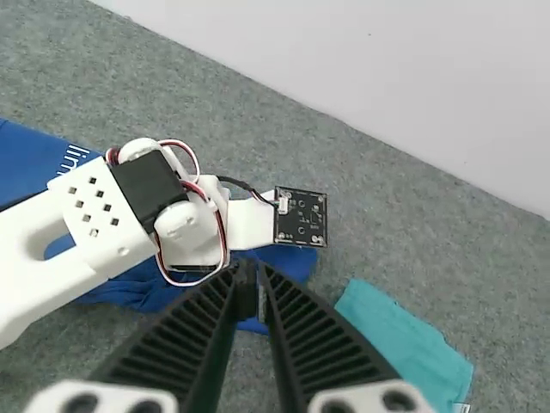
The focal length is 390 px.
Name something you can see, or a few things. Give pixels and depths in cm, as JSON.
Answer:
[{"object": "teal shirt", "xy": [404, 344], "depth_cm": 39.2}]

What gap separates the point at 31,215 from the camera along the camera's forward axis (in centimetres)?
20.3

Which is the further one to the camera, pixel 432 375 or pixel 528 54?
pixel 528 54

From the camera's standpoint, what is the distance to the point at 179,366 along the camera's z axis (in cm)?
8.6

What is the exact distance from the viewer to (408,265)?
481mm

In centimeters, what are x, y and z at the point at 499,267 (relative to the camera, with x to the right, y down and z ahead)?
(29.9, 8.3, 53.8)

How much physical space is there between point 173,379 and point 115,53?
490 millimetres

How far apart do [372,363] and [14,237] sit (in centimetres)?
19.6

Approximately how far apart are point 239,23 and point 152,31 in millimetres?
124

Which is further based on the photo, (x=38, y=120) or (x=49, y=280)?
(x=38, y=120)

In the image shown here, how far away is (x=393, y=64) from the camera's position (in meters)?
0.49

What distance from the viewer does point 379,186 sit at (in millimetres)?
532

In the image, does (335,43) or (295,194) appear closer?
(295,194)

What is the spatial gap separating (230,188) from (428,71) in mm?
284

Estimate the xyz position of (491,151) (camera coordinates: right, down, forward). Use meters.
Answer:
(0.298, -0.080, 0.558)

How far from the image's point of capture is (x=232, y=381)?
342mm

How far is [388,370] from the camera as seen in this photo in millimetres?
83

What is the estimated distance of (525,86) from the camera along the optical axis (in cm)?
47.1
